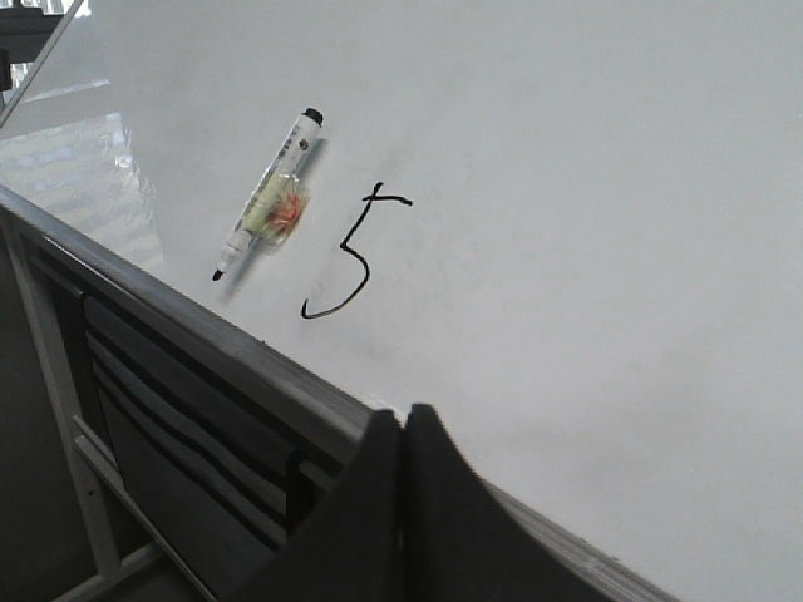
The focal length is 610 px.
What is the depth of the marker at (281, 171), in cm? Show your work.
Physical size ≈ 13.9 cm
Opposite edges: (216, 280), (318, 111)
Size in the image = √((318 - 216)² + (280 - 111)²) = 197 px
Distance from the camera = focal length · physical size / size in the image = 610 · 13.9 / 197 = 43.0 cm
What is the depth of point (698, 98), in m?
0.294
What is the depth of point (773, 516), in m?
0.221
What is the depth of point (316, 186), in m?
0.422
